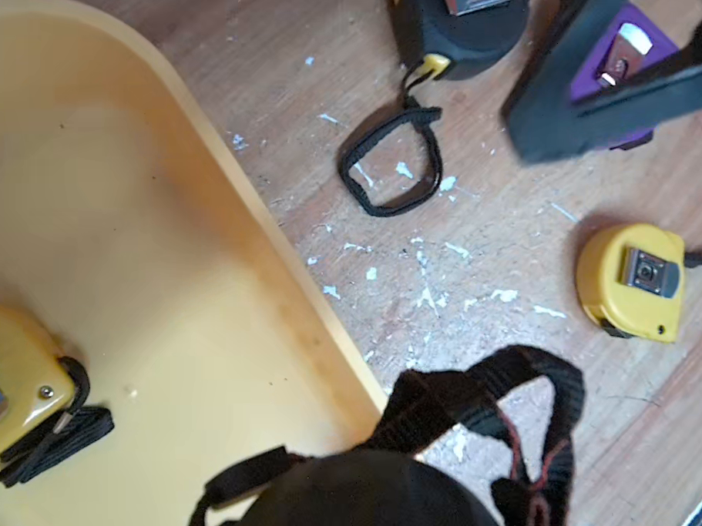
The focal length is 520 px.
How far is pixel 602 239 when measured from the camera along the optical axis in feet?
0.91

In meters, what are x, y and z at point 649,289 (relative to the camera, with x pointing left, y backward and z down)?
(-0.157, -0.271, 0.013)

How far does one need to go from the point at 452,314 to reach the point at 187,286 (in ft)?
0.43

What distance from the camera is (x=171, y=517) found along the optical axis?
227 mm

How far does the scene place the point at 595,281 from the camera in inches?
10.68

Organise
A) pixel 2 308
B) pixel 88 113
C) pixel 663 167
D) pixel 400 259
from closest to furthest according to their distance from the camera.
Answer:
pixel 2 308, pixel 88 113, pixel 400 259, pixel 663 167

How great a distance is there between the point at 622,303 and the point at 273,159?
0.624ft

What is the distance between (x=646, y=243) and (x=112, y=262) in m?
0.27

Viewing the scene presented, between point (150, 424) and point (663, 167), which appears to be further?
point (663, 167)

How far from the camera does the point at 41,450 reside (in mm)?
207

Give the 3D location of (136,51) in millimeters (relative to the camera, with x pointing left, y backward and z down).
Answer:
(69, -170, -63)

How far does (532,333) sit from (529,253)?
40 mm

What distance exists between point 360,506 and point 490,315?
0.710 ft

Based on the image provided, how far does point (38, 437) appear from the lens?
0.670ft

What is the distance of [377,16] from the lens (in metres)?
0.27

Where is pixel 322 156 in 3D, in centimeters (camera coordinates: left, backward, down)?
(1.3, -25.4, -4.8)

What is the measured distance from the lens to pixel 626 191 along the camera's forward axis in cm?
29.9

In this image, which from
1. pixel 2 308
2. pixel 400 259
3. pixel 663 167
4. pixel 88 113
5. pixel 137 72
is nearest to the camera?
pixel 137 72

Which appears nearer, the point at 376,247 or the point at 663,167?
the point at 376,247

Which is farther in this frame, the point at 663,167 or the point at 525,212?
the point at 663,167

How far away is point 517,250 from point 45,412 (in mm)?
231

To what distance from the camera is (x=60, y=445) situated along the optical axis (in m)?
0.21

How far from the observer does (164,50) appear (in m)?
0.24
